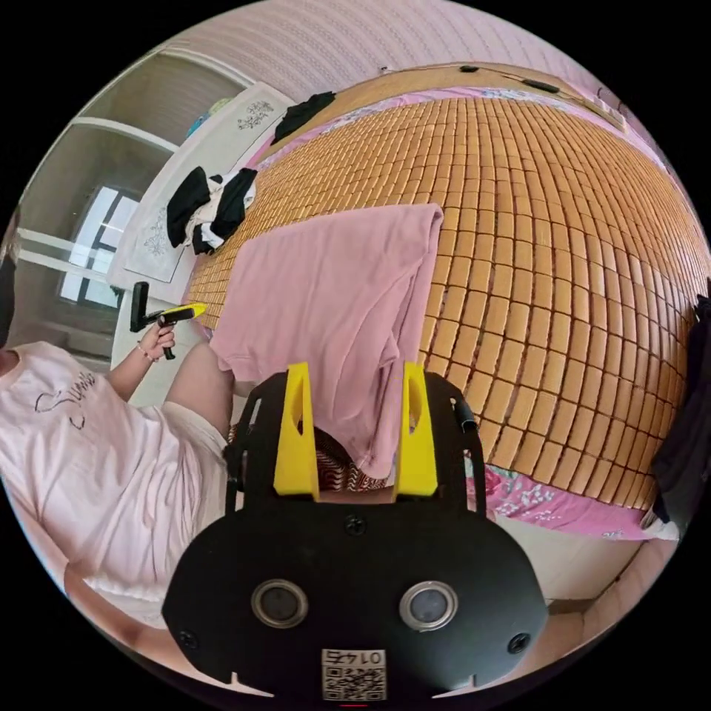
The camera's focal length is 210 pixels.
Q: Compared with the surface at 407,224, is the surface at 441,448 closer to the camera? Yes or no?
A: Yes.
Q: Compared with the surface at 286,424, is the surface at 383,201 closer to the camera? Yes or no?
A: No.
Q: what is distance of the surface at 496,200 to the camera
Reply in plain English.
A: The depth is 17.1 centimeters.
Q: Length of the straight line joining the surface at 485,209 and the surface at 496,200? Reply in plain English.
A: That's roughly 2.4 centimeters.
